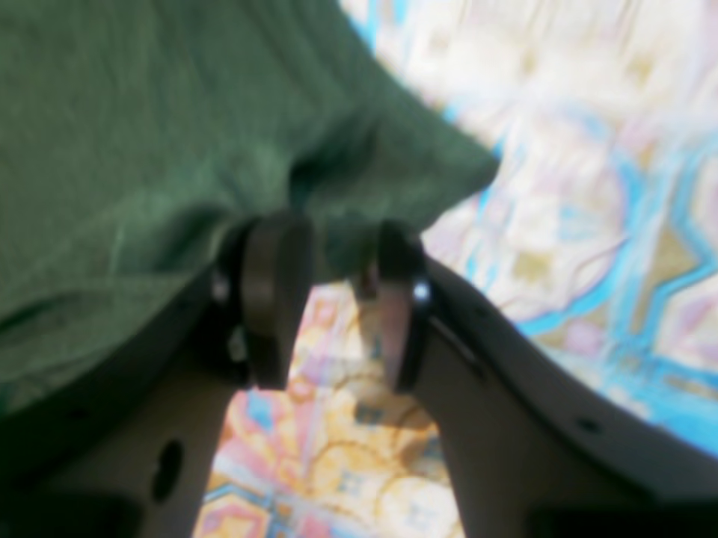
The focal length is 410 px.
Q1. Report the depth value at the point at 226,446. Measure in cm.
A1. 17.8

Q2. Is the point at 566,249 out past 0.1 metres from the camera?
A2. Yep

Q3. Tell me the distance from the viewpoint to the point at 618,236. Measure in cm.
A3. 14.6

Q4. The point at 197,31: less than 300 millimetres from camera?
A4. Yep

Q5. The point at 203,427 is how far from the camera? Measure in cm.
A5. 8.1

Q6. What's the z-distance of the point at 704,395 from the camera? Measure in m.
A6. 0.139

